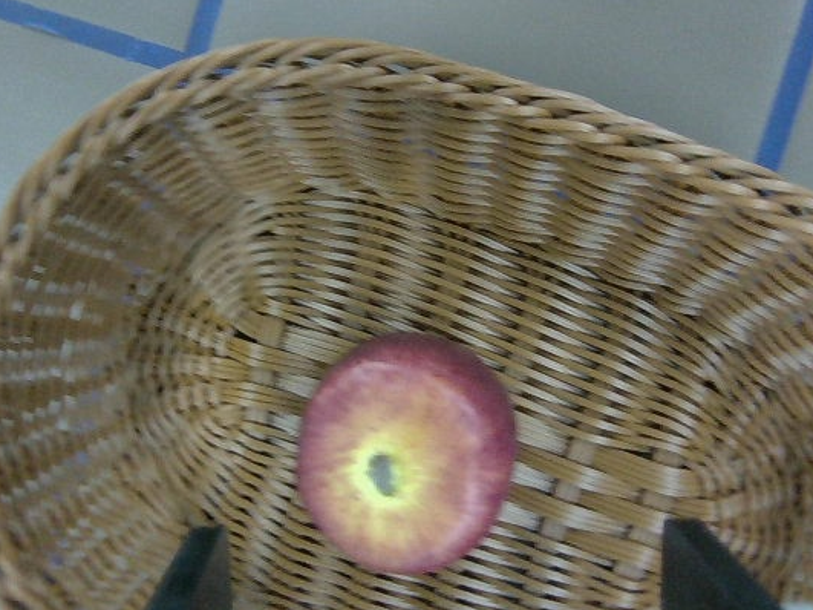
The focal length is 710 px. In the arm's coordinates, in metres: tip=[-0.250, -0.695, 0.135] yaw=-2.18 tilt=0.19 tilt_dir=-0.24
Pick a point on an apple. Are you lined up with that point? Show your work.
Apple: at (408, 426)
Where the gripper would land: (442, 477)
Offset right in the image ≈ -0.010 m
Offset up in the image ≈ 0.016 m
Image right, in the arm's axes = (cos(yaw), sin(yaw)) = (cos(-2.18), sin(-2.18)) = (-0.572, -0.820)
Image up, in the arm's axes = (-sin(yaw), cos(yaw)) = (0.820, -0.572)
Move = offset right * image right + offset up * image up = -0.010 * (-0.572, -0.820) + 0.016 * (0.820, -0.572) = (0.019, -0.001) m
Target = tip + move = (-0.250, -0.695) + (0.019, -0.001) = (-0.231, -0.696) m
Length of the move = sqrt(0.019^2 + (-0.001)^2) = 0.019 m
Lined up (within 0.02 m)? 0.019 < 0.02, so yes
